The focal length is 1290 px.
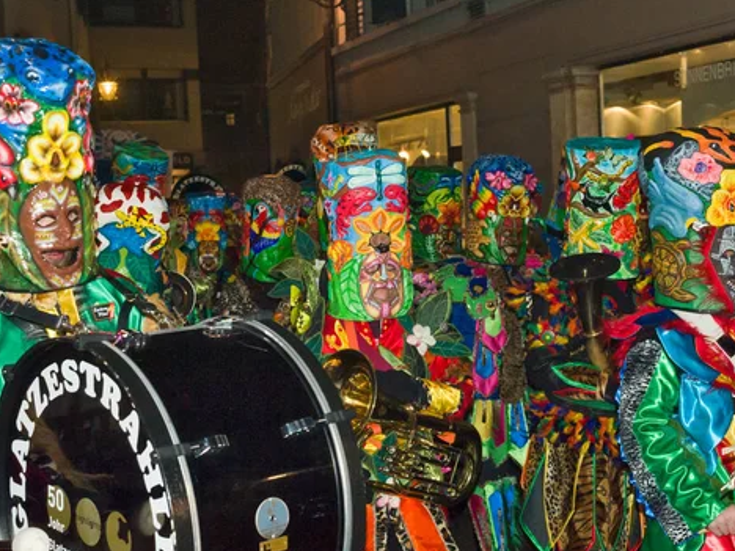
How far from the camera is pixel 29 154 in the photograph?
12.4 ft

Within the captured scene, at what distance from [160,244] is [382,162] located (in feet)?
6.75

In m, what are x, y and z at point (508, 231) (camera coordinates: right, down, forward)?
(0.87, -0.27, 7.94)

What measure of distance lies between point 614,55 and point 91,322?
9.02m

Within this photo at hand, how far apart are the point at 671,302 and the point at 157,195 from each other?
377 cm

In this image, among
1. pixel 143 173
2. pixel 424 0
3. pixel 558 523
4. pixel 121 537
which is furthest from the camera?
pixel 424 0

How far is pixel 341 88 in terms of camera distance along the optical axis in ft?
71.7

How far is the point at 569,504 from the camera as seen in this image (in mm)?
6099

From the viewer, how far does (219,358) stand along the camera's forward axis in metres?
3.33

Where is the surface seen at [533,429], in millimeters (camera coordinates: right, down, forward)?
(891, 828, 6914)

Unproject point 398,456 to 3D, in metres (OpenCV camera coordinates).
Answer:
(0.11, 0.65, 4.62)

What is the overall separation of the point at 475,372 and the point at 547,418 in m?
0.57

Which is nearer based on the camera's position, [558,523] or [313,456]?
[313,456]

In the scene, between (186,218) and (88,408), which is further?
(186,218)

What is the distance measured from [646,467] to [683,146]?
1.15 meters

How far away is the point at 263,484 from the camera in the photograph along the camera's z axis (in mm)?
3186

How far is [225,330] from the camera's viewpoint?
346 cm

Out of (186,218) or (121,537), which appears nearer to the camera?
(121,537)

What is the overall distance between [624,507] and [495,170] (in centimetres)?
325

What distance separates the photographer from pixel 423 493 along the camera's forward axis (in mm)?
4608

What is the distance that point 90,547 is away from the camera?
322cm

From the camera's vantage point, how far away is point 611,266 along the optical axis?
493cm

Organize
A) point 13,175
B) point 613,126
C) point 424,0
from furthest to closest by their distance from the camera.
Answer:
point 424,0
point 613,126
point 13,175
